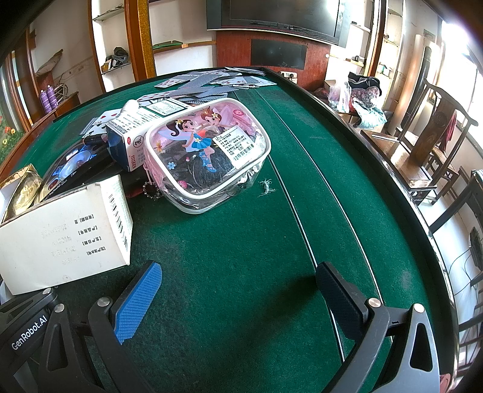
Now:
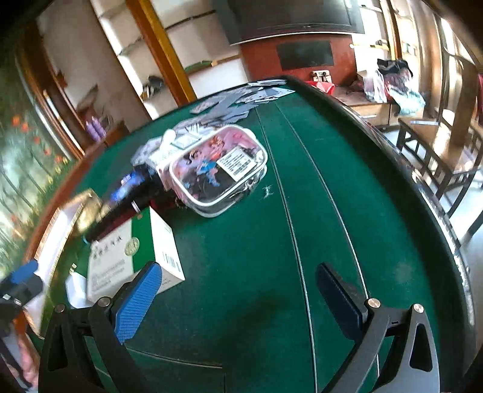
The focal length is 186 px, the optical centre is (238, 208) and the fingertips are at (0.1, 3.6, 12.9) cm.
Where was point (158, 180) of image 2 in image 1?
[121, 154]
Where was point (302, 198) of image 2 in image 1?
[308, 198]
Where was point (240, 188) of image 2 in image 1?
[240, 179]
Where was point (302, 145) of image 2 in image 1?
[296, 140]
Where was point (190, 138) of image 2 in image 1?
[172, 105]
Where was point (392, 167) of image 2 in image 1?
[385, 176]
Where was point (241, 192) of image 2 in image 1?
[238, 184]
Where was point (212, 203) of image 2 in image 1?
[204, 195]
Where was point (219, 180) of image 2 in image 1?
[215, 164]
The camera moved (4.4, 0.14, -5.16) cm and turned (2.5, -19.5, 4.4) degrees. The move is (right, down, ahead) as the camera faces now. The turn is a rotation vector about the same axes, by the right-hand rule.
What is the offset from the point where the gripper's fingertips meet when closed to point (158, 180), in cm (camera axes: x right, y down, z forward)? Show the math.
Match in image 1: (121, 154)
Lens distortion: too large to triangulate
Depth by eye ≈ 20.1 cm
Right of the camera ≈ -9.4 cm
Down from the camera ≈ -3.3 cm
From the fingertips = (right, down, depth) - fingertips = (-9.4, -3.3, 20.1) - (0.1, 3.6, 12.9) = (-9.5, -6.9, 7.2) cm
Between the fingers? no
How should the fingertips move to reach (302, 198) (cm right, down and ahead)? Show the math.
Match in image 1: (308, 198)
Lens distortion: small
Without the rotation = (308, 198) rotated by (-2.5, 19.5, -4.4) degrees = (393, 196)
Parallax in x = 393 - 302 = 91 px
Pixels from centre = 393 - 238 = 155 px
Depth = (focal length * move right - pixels from centre * move ahead) / parallax = (186 * 4.4 - 155 * (-5.16)) / 91 = (818.4 - (-799.8)) / 91 = 1618.2 / 91 = 17.8 cm
Right of the camera ≈ 6.4 cm
Down from the camera ≈ -1.1 cm
From the fingertips = (right, down, depth) - fingertips = (6.4, -1.1, 17.8) - (0.1, 3.6, 12.9) = (6.3, -4.7, 4.9) cm
Between the fingers? no
